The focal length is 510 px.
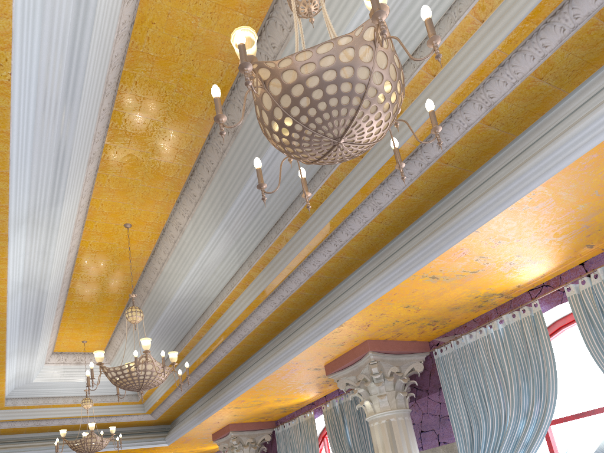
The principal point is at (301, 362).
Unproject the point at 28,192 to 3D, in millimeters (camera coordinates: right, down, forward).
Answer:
(-2434, -1511, 4497)

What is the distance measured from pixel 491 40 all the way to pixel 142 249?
15.8 ft

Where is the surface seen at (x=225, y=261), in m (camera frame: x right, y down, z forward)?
(-0.95, -1.24, 6.22)

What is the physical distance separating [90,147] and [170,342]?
4.22 meters

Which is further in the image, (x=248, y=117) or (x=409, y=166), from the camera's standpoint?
(x=248, y=117)

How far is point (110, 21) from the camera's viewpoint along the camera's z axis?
337 cm

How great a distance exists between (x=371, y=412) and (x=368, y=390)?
0.93ft

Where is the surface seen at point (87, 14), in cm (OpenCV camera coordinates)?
(-133, -215, 312)

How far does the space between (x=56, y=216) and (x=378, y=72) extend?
3.95 m

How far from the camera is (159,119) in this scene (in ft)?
15.2

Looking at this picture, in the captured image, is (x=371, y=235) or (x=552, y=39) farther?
(x=371, y=235)

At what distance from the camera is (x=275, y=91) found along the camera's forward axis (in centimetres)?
213

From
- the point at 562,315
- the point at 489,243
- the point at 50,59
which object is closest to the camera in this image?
the point at 50,59

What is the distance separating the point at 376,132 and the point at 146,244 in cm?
488

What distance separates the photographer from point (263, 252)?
5608mm

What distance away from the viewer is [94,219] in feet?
19.3

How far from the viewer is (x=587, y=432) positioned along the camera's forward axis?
5.58 meters

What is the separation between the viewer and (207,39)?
3943mm

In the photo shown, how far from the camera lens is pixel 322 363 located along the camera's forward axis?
7099mm

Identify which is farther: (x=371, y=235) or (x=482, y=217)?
(x=371, y=235)

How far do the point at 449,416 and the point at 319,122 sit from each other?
5003 mm

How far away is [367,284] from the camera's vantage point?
5.12 m

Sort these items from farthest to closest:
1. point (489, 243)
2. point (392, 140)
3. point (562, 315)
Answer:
1. point (562, 315)
2. point (489, 243)
3. point (392, 140)
